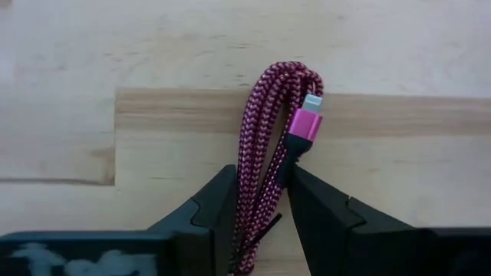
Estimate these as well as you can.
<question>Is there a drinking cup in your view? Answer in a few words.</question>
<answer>No, there's no cup.</answer>
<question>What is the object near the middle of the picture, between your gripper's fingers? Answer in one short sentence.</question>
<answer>It is a bundled cable with a braided dark red and pink cover.</answer>
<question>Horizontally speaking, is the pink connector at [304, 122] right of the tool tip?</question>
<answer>yes</answer>
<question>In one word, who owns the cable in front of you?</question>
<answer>Unknown</answer>
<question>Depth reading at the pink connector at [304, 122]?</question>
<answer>Maybe 96 mm.</answer>
